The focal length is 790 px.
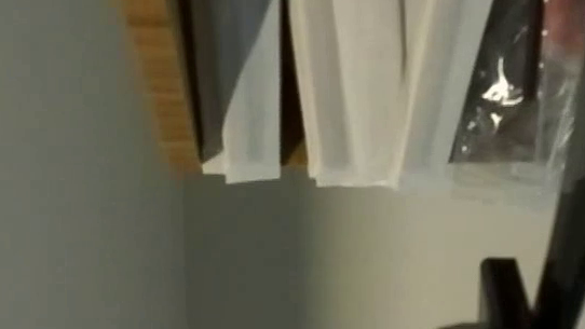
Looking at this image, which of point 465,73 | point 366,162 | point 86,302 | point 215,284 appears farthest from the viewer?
point 215,284

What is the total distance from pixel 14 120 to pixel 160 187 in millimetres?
260

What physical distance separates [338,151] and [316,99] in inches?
0.92

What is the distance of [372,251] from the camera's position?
909mm

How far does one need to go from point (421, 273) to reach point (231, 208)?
0.785 ft

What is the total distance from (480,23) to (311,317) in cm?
79.6

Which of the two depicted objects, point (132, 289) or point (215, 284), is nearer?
point (132, 289)

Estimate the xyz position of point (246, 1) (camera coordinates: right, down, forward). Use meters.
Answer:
(-0.009, -0.035, 0.178)

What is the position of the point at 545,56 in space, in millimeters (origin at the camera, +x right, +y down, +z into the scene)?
(66, -28, 202)

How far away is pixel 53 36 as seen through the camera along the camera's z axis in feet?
2.428

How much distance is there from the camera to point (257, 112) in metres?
0.213

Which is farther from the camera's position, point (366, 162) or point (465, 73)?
point (366, 162)

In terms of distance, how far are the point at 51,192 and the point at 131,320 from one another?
0.207 metres

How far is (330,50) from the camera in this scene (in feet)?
0.630

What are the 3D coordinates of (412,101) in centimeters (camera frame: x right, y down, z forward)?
(3.1, -1.6, 20.4)

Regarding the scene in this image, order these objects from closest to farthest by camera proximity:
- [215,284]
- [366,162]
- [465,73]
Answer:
[465,73] → [366,162] → [215,284]

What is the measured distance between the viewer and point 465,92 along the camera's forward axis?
204 millimetres

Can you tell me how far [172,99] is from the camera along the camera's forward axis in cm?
18.5

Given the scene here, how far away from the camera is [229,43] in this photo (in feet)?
0.618

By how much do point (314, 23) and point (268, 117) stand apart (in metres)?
0.038

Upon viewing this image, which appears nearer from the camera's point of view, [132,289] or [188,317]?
[132,289]

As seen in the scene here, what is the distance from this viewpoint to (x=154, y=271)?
936 millimetres

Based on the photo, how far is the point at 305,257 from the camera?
93.9 cm
